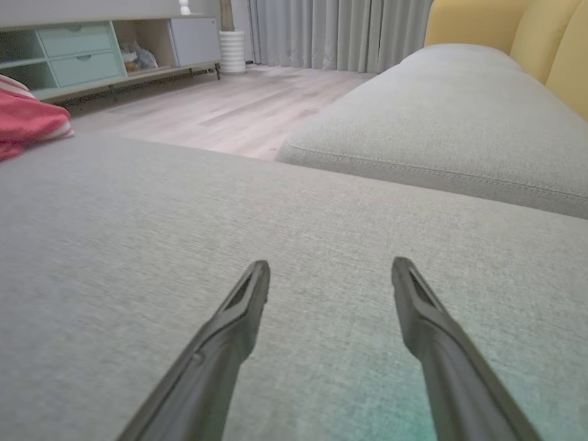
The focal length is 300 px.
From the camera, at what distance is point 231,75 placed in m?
3.231

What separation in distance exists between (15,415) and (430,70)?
43.03 inches

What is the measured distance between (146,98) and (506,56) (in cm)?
235.8

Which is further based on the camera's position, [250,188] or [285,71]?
[285,71]

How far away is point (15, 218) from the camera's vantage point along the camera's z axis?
8.93 inches

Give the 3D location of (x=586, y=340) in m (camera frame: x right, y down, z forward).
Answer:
(0.129, 0.053, 0.114)

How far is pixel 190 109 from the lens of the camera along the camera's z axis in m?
2.088

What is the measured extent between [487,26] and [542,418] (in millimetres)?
2706

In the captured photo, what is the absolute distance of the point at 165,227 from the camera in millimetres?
203

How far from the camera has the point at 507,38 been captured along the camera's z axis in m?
1.987

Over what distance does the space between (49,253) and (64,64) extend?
222.0cm

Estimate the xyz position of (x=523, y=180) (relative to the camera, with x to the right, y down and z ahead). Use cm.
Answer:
(29.1, -5.2, 35.6)

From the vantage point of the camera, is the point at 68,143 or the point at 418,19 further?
the point at 418,19

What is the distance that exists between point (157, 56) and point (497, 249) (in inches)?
117.69

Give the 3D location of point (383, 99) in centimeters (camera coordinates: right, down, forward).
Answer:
(17.4, -23.6, 59.4)

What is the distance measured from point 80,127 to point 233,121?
841 millimetres

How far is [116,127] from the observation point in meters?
1.800

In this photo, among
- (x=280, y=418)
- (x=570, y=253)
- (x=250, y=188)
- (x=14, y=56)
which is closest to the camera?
(x=280, y=418)

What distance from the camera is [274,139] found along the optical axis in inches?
61.56

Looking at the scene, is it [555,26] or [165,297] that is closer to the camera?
[165,297]

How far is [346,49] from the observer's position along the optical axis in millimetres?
3377

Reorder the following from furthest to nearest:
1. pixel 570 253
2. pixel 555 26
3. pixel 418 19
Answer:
pixel 418 19
pixel 555 26
pixel 570 253

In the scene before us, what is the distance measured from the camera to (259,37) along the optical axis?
147.40 inches
